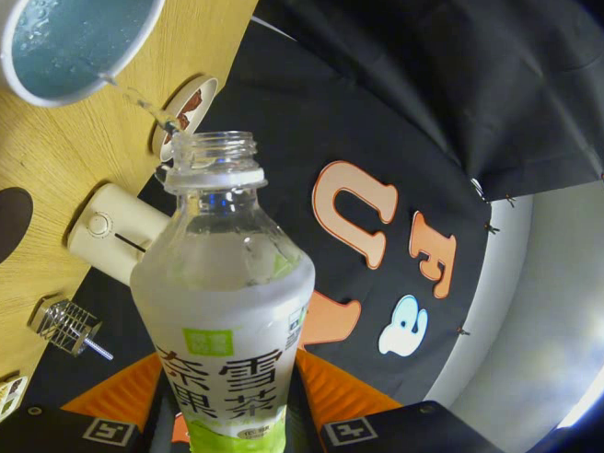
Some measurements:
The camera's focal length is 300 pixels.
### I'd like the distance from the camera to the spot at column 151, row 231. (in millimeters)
350

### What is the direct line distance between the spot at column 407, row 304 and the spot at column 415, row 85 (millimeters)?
840

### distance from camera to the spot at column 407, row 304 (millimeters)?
938

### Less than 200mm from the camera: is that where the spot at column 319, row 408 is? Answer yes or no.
Yes.

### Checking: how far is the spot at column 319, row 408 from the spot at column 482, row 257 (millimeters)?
1493

